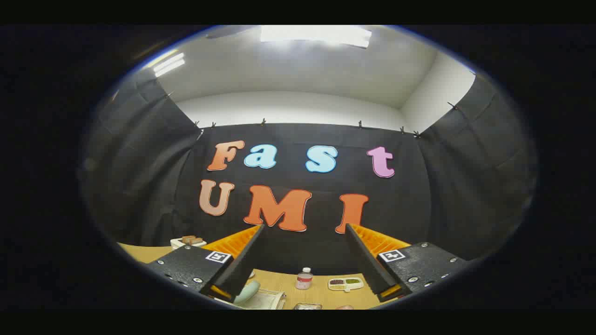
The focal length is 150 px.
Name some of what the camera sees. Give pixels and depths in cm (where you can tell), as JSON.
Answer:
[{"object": "small bottle", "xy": [304, 278], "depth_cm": 39.8}, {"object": "bench", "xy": [321, 290]}]

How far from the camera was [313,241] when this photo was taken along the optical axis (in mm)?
672

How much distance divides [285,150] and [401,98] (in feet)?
5.764

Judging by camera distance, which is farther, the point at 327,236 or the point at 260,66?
the point at 260,66

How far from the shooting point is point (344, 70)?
1221 mm

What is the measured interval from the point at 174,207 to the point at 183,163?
0.363 meters

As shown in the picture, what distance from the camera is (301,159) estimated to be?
2.715 ft

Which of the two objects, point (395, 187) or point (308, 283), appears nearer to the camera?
point (308, 283)

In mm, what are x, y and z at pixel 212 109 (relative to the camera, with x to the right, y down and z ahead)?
(-1080, -886, 1441)

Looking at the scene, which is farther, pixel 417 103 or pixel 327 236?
pixel 417 103

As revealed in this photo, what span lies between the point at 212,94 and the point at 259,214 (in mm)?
1914

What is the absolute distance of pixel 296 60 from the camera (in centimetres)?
113.4

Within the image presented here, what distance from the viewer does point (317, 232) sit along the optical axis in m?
0.686

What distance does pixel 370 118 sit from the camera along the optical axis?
1.498 meters

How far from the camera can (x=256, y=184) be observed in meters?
0.799

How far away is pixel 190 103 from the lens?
4.836 ft

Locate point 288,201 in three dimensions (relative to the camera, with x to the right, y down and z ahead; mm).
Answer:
(-67, 158, 746)

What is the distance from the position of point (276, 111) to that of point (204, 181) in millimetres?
1070
